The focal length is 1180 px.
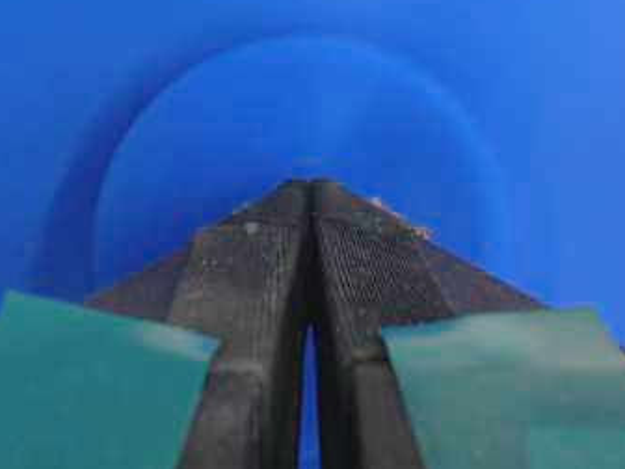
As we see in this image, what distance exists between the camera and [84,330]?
8.7 cm

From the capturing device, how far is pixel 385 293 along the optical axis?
0.106 m

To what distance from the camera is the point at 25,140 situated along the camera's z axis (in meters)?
0.169

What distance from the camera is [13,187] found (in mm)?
169

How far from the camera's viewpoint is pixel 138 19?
16.9 cm

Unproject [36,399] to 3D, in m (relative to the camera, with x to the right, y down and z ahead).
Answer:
(-0.018, 0.011, 0.079)

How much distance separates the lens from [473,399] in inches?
3.21

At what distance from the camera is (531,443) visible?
3.01 inches

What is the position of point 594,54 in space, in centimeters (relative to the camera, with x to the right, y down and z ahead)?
(4.0, -2.6, 17.1)

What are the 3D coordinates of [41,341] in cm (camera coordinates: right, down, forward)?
(-2.0, 0.8, 8.6)

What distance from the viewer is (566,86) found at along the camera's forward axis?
0.170 m

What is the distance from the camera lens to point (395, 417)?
82 mm
